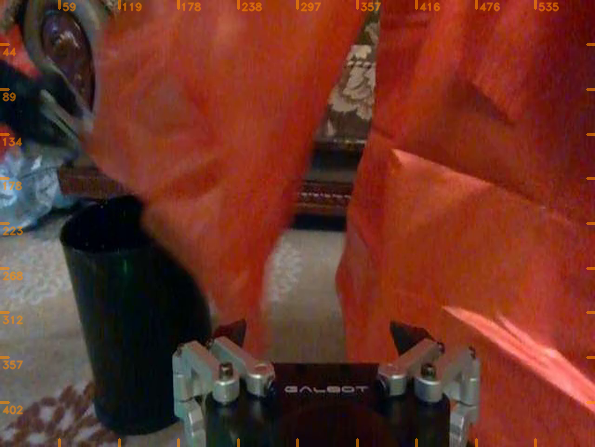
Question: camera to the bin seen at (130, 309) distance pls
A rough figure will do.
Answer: 45cm

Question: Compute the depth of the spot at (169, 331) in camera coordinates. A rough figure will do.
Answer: 49cm

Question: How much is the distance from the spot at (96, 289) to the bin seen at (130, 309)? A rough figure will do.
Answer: 5cm

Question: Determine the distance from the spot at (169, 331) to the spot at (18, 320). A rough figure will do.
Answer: 53cm

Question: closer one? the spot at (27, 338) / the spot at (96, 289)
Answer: the spot at (96, 289)

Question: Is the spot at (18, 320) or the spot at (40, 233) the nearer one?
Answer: the spot at (18, 320)

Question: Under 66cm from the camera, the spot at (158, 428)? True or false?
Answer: true

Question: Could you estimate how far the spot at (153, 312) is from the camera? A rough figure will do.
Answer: 47cm

